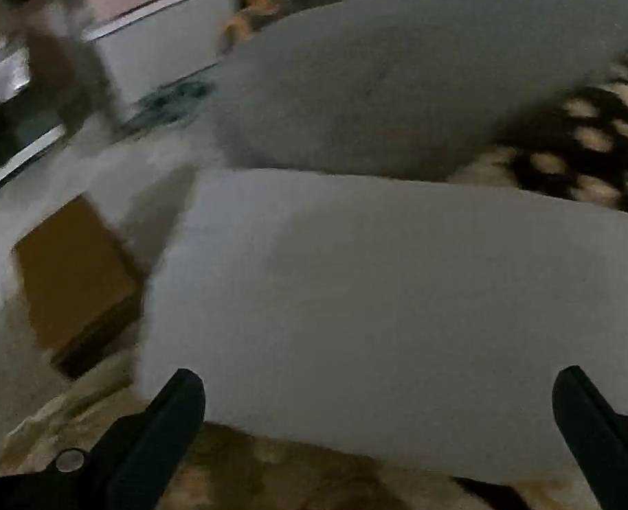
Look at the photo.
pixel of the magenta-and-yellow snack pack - not in the image
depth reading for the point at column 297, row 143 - 27.2 cm
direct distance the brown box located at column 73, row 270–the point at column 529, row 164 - 61.4 cm
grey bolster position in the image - column 444, row 57
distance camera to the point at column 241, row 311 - 19.7 cm
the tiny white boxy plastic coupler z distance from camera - not in this picture
